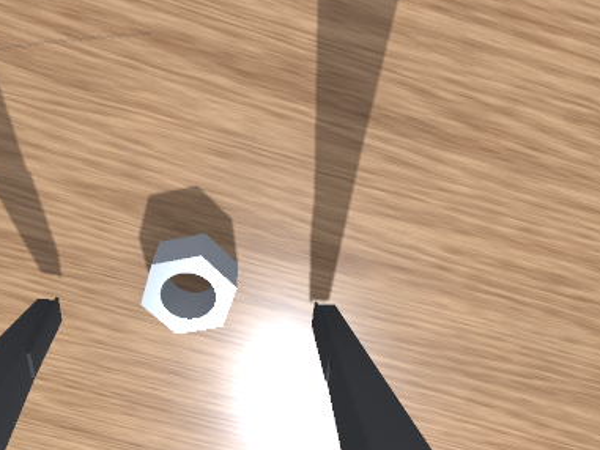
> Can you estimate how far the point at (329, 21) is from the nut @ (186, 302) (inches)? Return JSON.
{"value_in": 3.6}
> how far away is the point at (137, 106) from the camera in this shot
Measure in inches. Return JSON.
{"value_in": 4.9}
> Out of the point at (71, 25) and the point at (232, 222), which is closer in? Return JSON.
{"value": "point at (71, 25)"}
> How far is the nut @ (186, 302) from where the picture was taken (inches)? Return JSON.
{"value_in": 5.8}
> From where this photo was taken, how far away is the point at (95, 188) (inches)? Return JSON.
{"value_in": 5.2}
